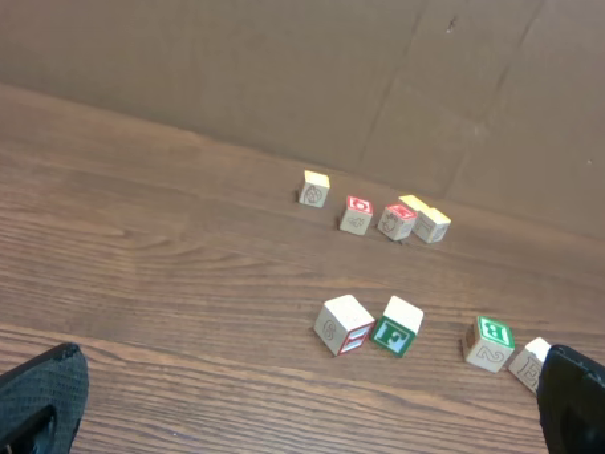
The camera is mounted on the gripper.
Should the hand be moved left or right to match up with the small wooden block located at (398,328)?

right

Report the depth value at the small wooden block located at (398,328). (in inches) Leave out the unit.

13.3

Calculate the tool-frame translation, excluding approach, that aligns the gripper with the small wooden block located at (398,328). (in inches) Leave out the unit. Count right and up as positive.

2.8, -6.1

